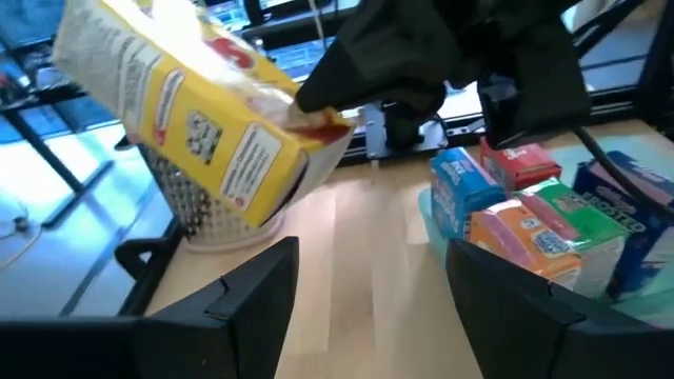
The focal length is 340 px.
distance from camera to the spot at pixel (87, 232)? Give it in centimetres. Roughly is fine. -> Close to 218 centimetres.
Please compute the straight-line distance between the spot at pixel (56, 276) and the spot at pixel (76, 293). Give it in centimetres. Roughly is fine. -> It comes to 26 centimetres.
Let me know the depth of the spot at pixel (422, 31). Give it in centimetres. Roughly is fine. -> Around 16 centimetres.
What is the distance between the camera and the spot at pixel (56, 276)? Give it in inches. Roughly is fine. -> Looks like 74 inches.
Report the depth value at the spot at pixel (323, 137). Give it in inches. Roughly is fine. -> Somewhere near 6 inches.
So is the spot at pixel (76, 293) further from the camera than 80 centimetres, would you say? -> Yep
